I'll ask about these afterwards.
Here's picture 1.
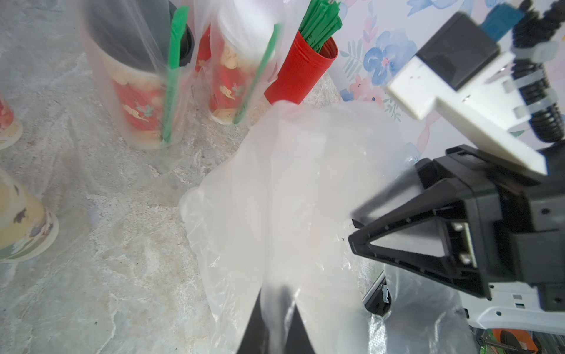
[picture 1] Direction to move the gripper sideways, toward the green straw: left.
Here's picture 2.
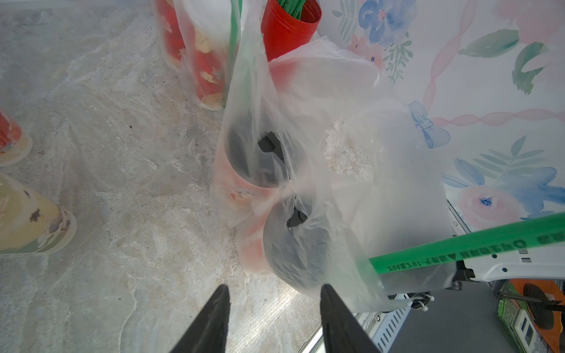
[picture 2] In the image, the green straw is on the right.
